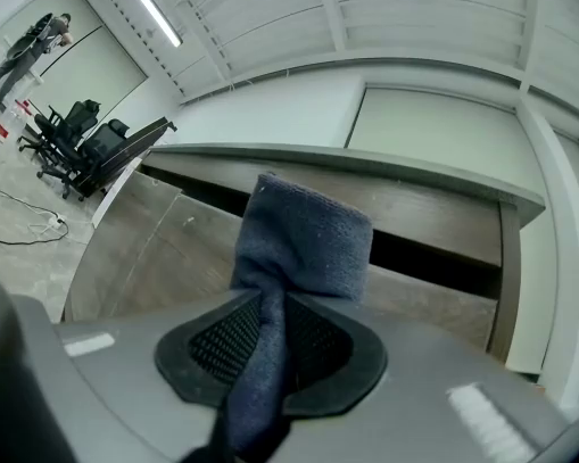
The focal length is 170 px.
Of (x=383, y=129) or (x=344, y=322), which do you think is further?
(x=383, y=129)

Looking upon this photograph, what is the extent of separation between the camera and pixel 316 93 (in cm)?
117.7

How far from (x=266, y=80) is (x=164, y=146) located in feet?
7.21

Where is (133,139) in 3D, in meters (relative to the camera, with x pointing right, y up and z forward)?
(-2.141, 1.206, 1.578)

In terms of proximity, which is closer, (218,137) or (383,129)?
(383,129)

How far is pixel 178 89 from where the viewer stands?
239.1 centimetres

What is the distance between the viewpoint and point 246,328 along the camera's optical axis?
88 mm

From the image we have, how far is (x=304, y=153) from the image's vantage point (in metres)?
0.16

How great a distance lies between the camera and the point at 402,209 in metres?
0.11

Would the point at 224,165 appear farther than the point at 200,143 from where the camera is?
No

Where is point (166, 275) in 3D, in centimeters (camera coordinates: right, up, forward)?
(-13.1, -5.2, 15.8)

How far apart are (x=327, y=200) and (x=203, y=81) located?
362.9cm

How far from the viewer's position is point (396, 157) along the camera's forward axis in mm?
120

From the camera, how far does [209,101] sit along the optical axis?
2100 millimetres

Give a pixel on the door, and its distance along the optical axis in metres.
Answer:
(170,250), 0.173 metres

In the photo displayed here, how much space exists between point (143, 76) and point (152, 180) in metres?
4.03

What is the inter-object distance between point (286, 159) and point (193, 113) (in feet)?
10.17

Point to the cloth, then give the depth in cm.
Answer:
(300, 250), 9.7 cm

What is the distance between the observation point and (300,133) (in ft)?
3.33
